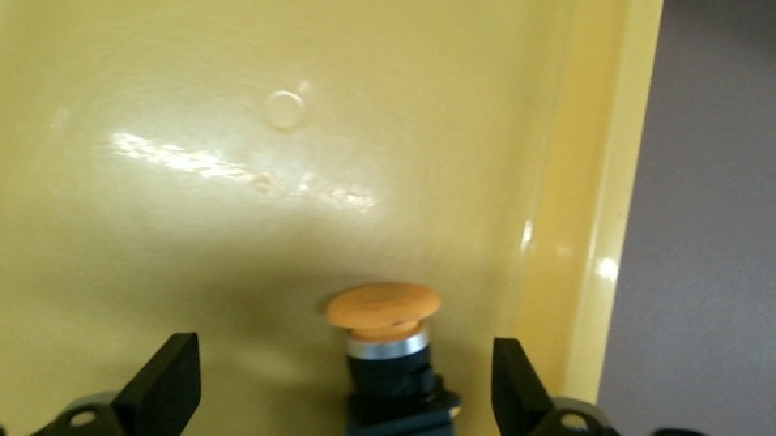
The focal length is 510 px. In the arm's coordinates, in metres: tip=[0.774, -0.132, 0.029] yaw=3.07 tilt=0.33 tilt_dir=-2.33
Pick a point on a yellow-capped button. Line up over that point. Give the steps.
Yellow-capped button: at (386, 362)
Going straight down, the gripper lands at: (346, 345)
Error right in the image ≈ 0.011 m
Error up in the image ≈ -0.005 m
Image right, in the arm's axes = (cos(yaw), sin(yaw)) = (cos(3.07), sin(3.07)) = (-0.997, 0.072)
Image up, in the arm's axes = (-sin(yaw), cos(yaw)) = (-0.072, -0.997)
Move = error right × image right + error up × image up = 0.011 × (-0.997, 0.072) + (-0.005) × (-0.072, -0.997) = (-0.011, 0.006) m
Target = tip + move = (0.774, -0.132) + (-0.011, 0.006) = (0.763, -0.126) m
Distance to move = √((-0.011)² + 0.006²) = 0.013 m
Lined up before the move (within 0.02 m)? 0.013 < 0.02, so yes
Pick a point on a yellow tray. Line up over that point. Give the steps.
Yellow tray: at (288, 46)
Going straight down, the gripper lands at: (346, 345)
Error right in the image ≈ -0.021 m
Error up in the image ≈ 0.111 m
Image right, in the arm's axes = (cos(yaw), sin(yaw)) = (cos(3.07), sin(3.07)) = (-0.997, 0.072)
Image up, in the arm's axes = (-sin(yaw), cos(yaw)) = (-0.072, -0.997)
Move = error right × image right + error up × image up = -0.021 × (-0.997, 0.072) + 0.111 × (-0.072, -0.997) = (0.013, -0.112) m
Target = tip + move = (0.774, -0.132) + (0.013, -0.112) = (0.787, -0.244) m
Distance to move = √(0.013² + (-0.112)²) = 0.113 m
Lined up before the move (within 0.02 m)? 0.113 ≥ 0.02, so no
